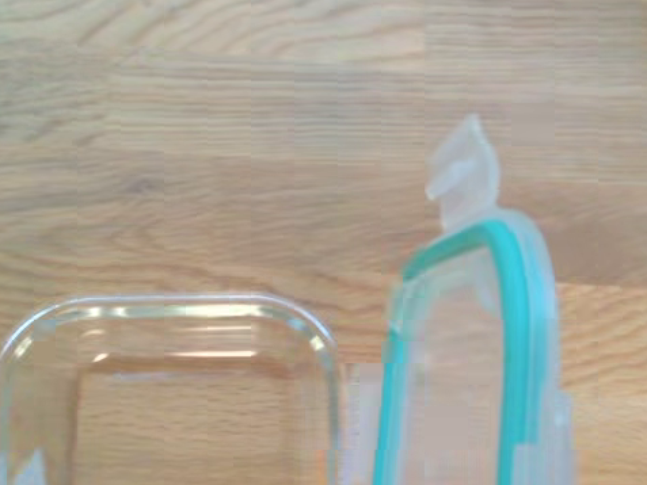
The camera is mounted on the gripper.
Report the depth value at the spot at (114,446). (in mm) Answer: 345 mm
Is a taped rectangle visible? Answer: no
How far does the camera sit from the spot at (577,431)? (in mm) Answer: 372 mm
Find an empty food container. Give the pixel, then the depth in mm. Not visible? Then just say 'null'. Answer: (163,415), 350 mm
